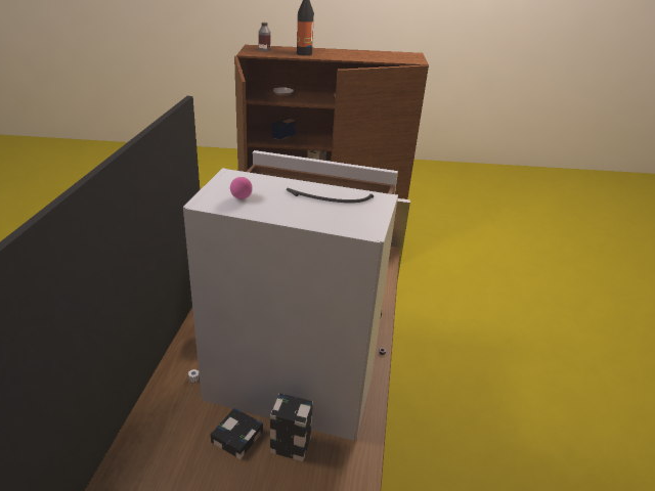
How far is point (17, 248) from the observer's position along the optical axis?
97.1cm

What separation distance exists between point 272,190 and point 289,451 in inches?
21.66

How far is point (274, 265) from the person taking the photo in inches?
39.23

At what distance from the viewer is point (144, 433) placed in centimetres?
116.6

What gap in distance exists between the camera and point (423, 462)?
78.58 inches

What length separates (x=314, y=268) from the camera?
97.8 cm

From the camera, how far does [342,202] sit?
3.377ft

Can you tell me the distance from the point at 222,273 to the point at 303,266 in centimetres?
17.1

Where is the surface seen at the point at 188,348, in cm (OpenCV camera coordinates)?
(-36.7, 27.2, 139.9)

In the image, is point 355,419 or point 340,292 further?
point 355,419

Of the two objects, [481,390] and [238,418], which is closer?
[238,418]

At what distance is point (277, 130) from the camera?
2.784 metres

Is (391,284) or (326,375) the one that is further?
(391,284)

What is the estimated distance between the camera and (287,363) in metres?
1.121

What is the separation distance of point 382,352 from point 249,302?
1.647 feet

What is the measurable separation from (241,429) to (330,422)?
195 millimetres

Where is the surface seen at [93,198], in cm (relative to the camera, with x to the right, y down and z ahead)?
(-54.2, -10.8, 121.1)
